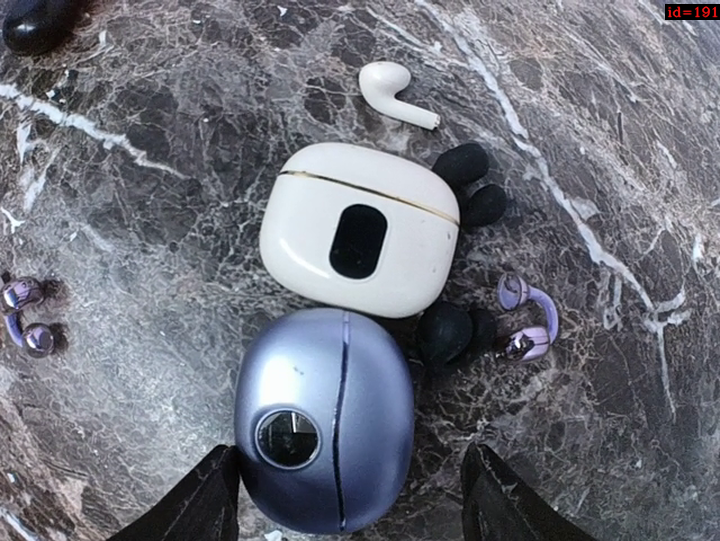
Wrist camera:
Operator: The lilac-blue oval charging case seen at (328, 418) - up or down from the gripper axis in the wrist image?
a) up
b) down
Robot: a)
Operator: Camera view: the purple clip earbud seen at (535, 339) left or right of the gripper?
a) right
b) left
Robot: a)
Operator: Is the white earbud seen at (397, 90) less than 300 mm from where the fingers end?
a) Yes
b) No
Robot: a)
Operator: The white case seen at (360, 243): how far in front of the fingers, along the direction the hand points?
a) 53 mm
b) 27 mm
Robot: b)
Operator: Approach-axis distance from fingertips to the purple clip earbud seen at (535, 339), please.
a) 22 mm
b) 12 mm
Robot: a)
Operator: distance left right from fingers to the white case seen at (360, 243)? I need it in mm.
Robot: right 2 mm
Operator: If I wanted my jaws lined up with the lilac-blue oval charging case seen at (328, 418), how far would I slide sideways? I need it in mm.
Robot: left 5 mm
